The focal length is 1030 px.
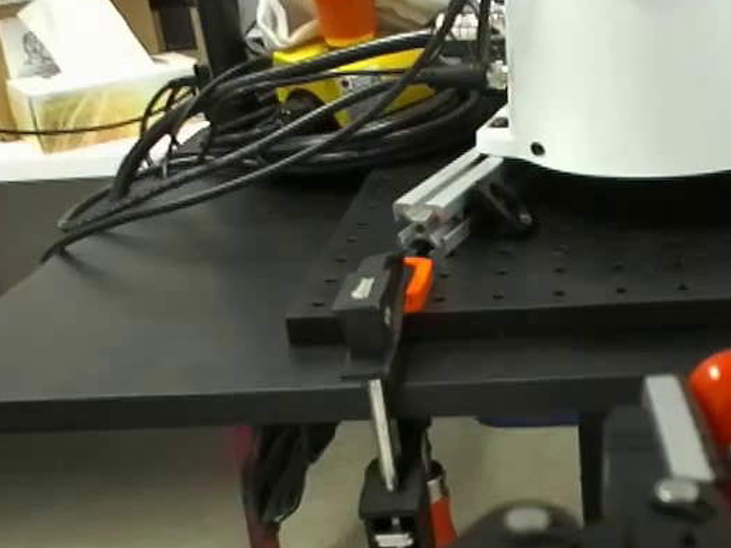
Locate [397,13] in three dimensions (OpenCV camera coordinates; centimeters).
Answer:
(2.1, -15.8, 64.3)

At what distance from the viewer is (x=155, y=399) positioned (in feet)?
1.337

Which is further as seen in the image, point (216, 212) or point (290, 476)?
point (216, 212)

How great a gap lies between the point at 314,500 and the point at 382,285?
1.407 metres

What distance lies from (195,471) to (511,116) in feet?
4.844

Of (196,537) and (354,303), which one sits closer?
(354,303)

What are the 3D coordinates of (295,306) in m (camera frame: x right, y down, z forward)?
(-0.028, 0.014, 0.435)

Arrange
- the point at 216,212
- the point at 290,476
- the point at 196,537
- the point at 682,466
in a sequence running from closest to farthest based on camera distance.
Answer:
1. the point at 682,466
2. the point at 290,476
3. the point at 216,212
4. the point at 196,537

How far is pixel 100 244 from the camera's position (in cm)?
57.6

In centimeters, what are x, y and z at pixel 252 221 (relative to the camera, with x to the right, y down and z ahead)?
(-5.8, -2.7, 57.6)

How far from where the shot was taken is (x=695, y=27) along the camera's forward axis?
1.436ft

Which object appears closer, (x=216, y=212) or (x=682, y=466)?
(x=682, y=466)

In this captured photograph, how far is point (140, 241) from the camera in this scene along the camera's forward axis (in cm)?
56.8

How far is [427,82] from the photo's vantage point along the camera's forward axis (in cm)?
55.5

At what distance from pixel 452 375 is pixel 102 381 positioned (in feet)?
0.453

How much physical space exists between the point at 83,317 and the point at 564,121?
23.3 centimetres

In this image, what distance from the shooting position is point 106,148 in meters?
1.263

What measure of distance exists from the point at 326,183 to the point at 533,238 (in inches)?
6.98

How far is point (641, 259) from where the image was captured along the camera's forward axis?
1.417 ft

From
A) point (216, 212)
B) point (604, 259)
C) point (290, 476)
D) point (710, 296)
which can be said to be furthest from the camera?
point (216, 212)

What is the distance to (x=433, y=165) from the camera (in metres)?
0.590

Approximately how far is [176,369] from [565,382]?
15.5 cm

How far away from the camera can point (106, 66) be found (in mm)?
1328
